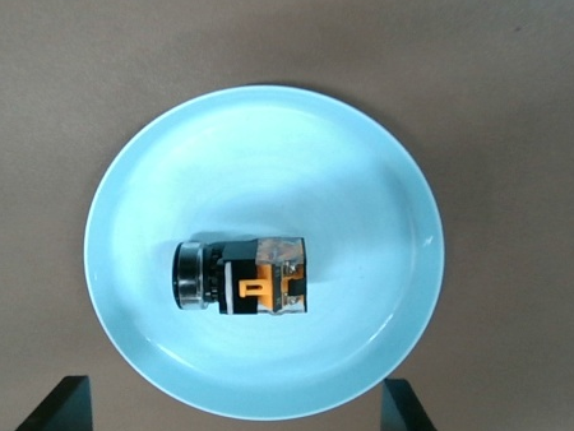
Input: The switch near (244, 277) — depth?
[A] 0.049m
[B] 0.108m
[C] 0.522m
[D] 0.238m
Output: D
Input: Of the two, pixel (477, 291) and pixel (79, 0), which one is farther back?
[A] pixel (79, 0)
[B] pixel (477, 291)
Output: B
Input: Estimate the distance between the camera and pixel (129, 375).
[A] 0.487m
[B] 1.342m
[C] 0.809m
[D] 0.294m
Output: D
